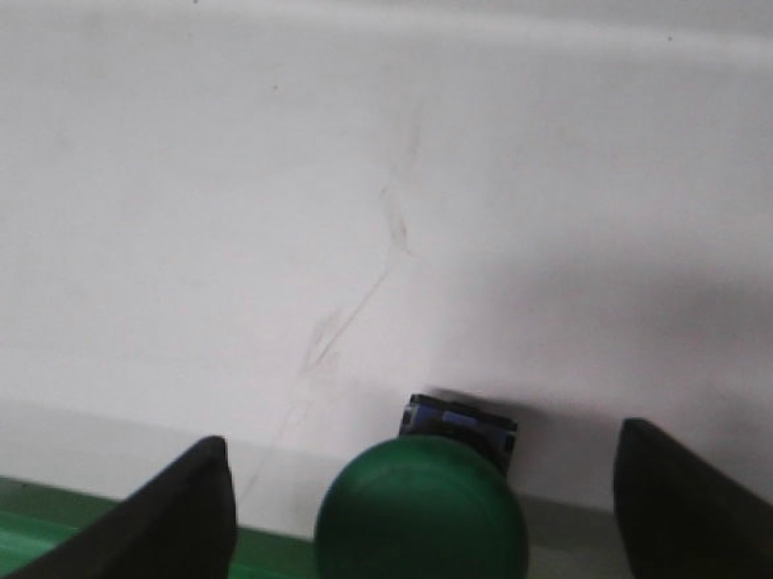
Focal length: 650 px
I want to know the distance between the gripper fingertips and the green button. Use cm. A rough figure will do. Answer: Roughly 1 cm.
